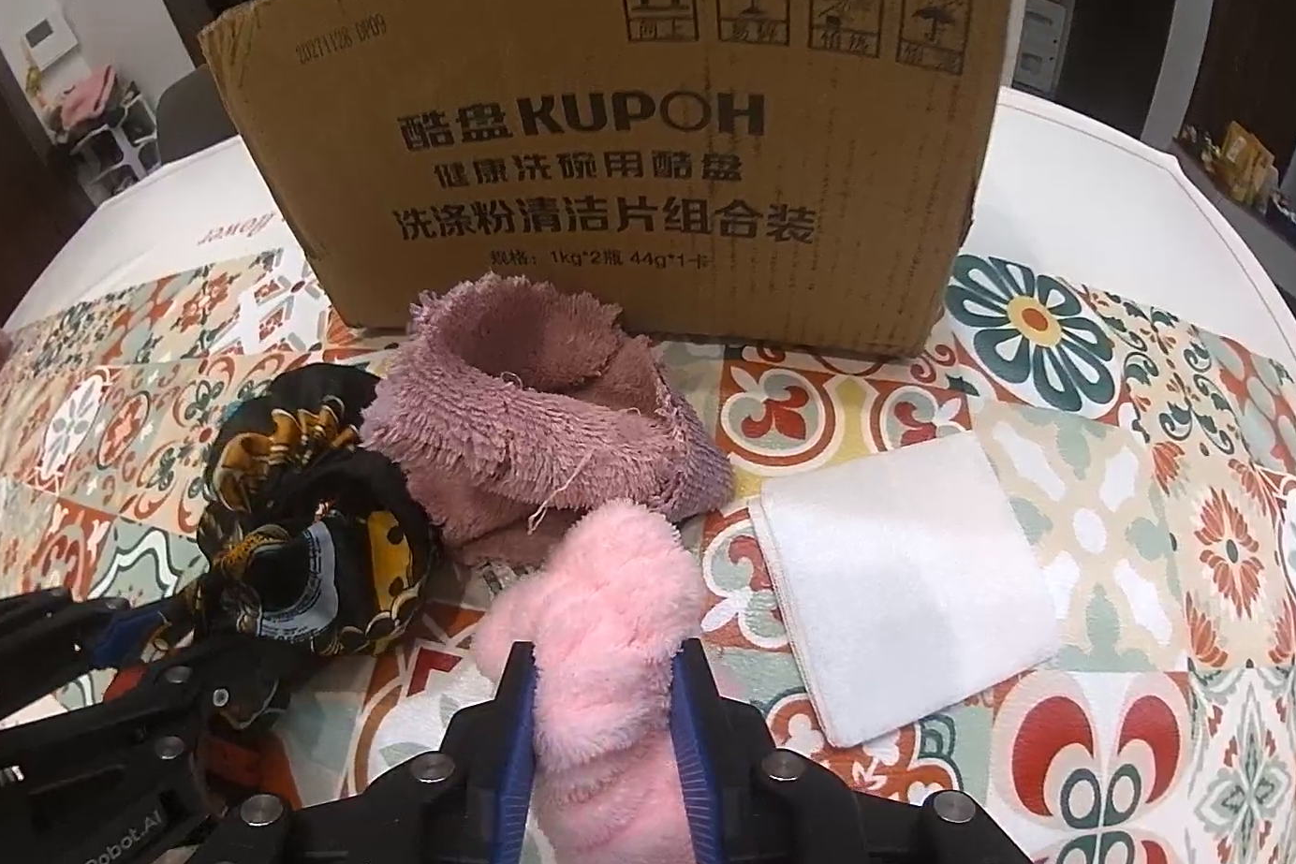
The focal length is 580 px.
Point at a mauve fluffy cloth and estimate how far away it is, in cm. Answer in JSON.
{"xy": [539, 422], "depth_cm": 12.4}
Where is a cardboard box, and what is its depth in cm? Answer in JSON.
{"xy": [623, 171], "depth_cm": 13.9}
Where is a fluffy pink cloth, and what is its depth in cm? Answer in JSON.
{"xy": [605, 686], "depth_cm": 10.3}
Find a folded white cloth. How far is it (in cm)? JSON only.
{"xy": [905, 582], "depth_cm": 14.3}
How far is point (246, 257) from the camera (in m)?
0.298
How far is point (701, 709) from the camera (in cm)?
9.3
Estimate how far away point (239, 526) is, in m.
0.140
